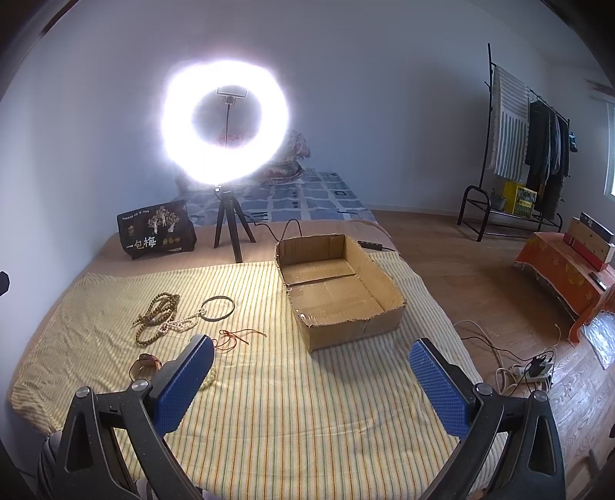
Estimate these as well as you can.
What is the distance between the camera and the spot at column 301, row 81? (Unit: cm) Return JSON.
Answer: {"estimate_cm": 133.4}
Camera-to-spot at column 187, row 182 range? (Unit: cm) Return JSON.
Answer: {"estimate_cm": 121.3}
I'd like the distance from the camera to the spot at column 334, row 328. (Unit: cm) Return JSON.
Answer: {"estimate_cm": 31.8}
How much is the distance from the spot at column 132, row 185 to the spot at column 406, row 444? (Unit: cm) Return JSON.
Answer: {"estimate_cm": 120.6}
